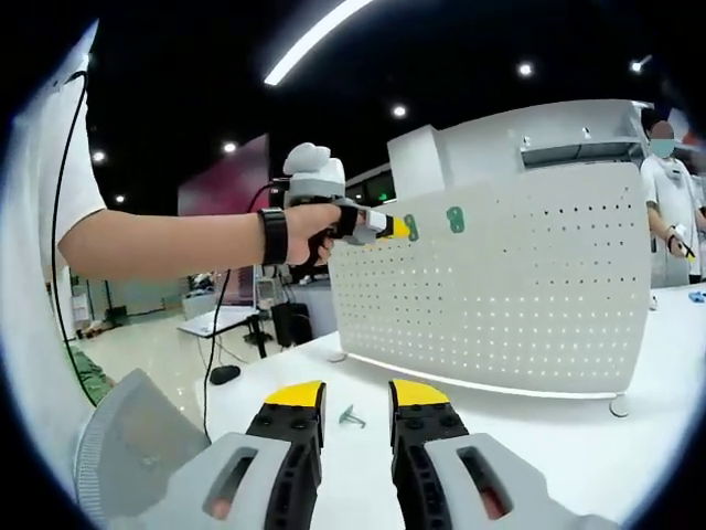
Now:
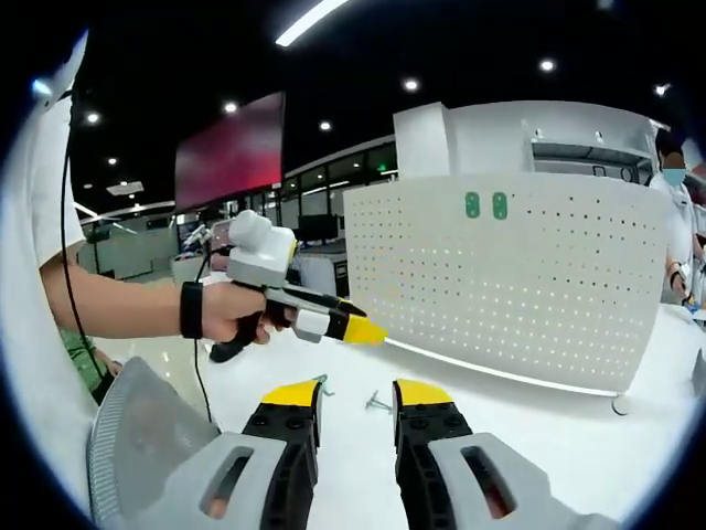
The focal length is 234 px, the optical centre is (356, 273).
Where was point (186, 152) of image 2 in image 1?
[188, 193]
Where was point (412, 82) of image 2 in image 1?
[400, 108]
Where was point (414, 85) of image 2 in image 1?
[402, 111]
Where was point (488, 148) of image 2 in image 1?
[481, 164]
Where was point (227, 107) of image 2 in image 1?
[226, 147]
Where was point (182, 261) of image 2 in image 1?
[193, 298]
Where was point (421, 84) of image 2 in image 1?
[409, 109]
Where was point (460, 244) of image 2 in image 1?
[429, 262]
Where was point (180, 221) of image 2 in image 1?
hidden
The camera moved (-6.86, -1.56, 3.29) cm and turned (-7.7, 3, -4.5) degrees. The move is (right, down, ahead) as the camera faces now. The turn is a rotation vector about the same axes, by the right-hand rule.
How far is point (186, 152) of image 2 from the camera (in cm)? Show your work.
Match in image 1: (188, 193)
Lens distortion: too large to triangulate
Depth by eye ≈ 69.2 cm
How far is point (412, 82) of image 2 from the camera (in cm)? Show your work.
Match in image 1: (400, 108)
Lens distortion: too large to triangulate
Depth by eye ≈ 185.7 cm
